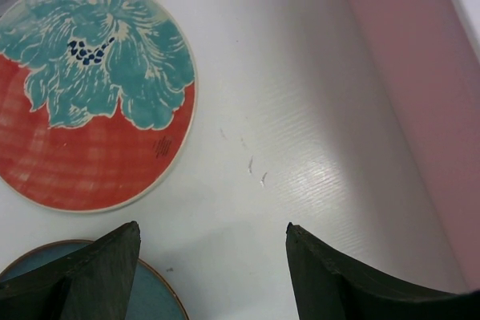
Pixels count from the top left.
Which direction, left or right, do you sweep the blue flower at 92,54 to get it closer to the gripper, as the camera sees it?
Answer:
right
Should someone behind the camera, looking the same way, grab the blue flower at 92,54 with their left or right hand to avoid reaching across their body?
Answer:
left
